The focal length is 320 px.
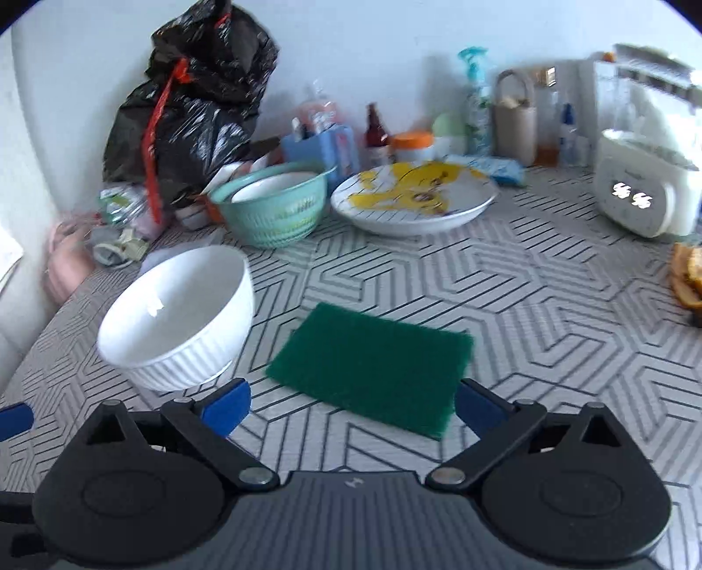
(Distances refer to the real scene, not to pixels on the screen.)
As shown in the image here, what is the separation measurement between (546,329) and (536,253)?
10.9cm

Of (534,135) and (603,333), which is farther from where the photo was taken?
(534,135)

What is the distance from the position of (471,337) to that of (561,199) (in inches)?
12.10

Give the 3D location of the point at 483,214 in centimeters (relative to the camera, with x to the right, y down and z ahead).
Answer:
(16.2, -10.9, 36.9)

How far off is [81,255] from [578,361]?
806 mm

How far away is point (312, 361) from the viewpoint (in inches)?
9.49

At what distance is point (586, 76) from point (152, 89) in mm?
744

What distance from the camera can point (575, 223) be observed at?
324mm

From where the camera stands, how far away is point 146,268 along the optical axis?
16.77 inches

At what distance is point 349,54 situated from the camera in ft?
1.44

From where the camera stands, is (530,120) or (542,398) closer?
(542,398)

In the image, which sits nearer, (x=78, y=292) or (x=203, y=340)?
(x=203, y=340)

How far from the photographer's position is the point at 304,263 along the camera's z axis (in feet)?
1.15

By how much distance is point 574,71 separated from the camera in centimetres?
37.7

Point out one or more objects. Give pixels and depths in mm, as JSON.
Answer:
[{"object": "tabletop", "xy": [549, 307], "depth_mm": 238}]

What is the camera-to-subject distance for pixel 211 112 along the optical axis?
0.41 m

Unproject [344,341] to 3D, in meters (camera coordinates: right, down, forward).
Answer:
(-0.006, 0.029, 0.251)

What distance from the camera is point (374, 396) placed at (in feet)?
0.69
